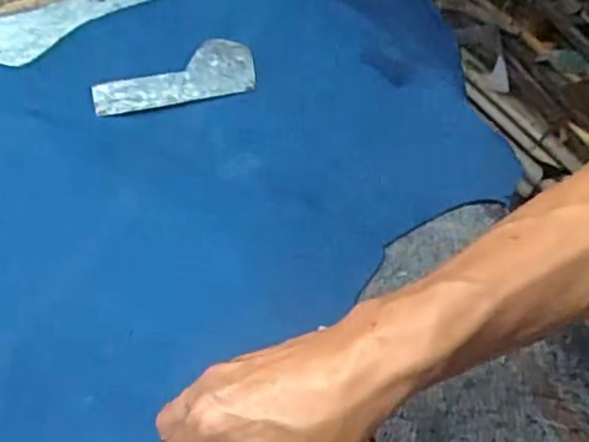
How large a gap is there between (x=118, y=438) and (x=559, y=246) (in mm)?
266

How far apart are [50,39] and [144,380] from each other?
12.88 inches

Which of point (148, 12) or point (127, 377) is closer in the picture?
point (127, 377)

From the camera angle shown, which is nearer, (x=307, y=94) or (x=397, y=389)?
(x=397, y=389)

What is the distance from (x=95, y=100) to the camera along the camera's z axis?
525 mm

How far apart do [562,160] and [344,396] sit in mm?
1558

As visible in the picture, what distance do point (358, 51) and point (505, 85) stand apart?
134.6 cm

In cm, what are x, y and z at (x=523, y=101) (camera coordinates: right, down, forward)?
(60.1, -31.3, 178.3)

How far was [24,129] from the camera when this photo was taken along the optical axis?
0.50 meters

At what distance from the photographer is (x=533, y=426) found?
1.371 ft

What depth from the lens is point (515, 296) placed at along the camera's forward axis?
304 millimetres

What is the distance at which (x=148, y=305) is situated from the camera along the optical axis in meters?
0.44

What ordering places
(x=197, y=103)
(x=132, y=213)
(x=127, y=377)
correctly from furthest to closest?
(x=197, y=103)
(x=132, y=213)
(x=127, y=377)

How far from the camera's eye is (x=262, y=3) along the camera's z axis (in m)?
0.58

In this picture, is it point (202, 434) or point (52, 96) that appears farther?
point (52, 96)

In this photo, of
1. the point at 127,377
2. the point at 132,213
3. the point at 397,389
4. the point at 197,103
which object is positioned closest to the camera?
the point at 397,389

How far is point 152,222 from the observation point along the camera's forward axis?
47.5 cm

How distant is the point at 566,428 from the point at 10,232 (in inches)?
15.19

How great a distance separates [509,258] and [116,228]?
10.76 inches

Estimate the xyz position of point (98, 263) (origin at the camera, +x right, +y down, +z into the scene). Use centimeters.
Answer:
(-13.3, 2.9, 45.4)

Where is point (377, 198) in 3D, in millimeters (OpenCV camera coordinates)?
(62, -17, 504)

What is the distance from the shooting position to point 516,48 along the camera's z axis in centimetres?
184.6

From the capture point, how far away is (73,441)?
1.282ft
